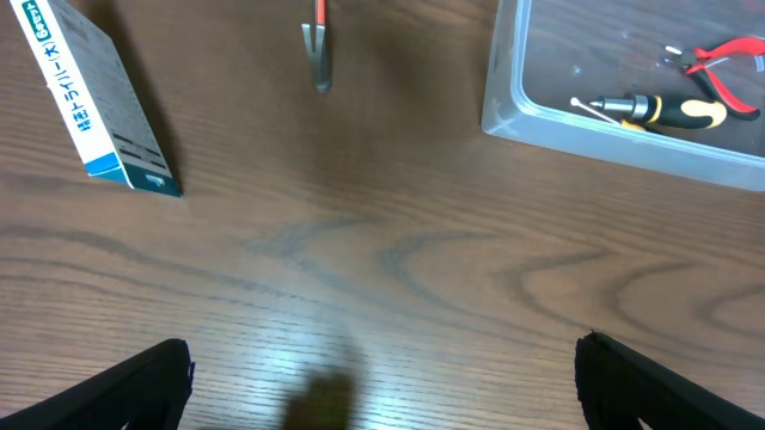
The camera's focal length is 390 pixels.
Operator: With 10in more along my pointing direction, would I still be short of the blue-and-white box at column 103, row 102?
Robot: No
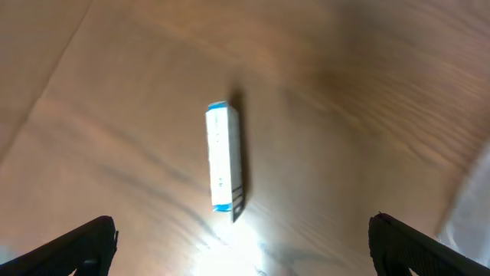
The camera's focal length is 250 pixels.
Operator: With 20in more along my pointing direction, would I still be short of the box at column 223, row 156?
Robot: No
